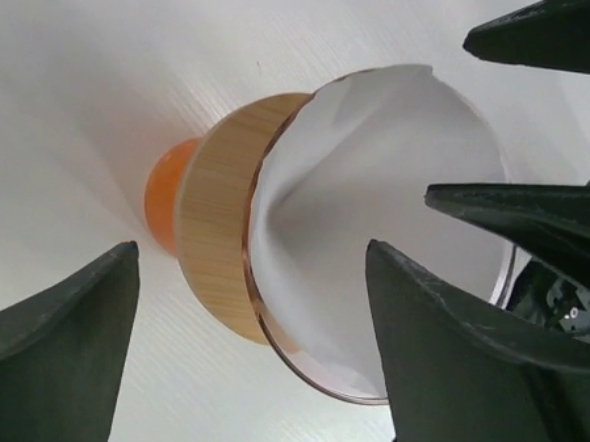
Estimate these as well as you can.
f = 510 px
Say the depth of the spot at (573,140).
Its depth is about 532 millimeters.
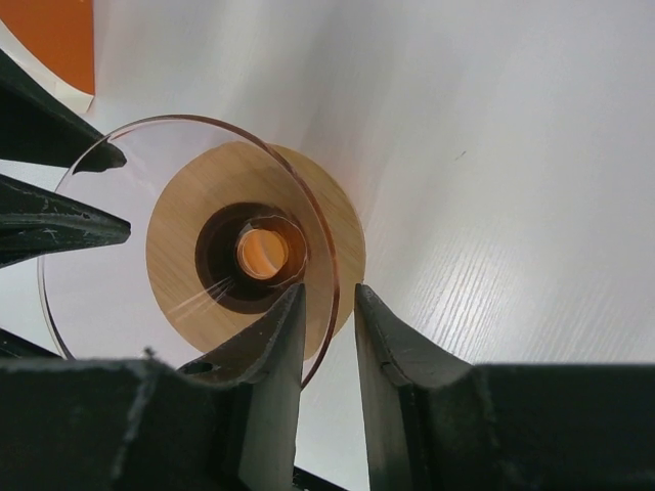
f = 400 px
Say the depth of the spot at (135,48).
Its depth is about 358 millimeters.
